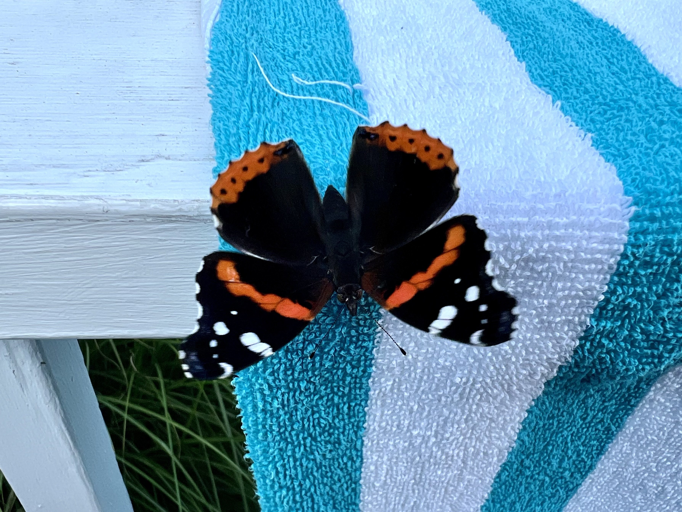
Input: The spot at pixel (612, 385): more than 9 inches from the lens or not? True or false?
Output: False.
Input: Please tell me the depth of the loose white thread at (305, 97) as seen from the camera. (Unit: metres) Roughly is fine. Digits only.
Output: 0.15
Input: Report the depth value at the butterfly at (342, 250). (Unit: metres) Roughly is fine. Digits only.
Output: 0.13
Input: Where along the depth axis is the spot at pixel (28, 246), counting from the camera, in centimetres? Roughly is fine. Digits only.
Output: 13
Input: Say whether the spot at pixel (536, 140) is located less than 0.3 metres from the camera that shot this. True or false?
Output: True.
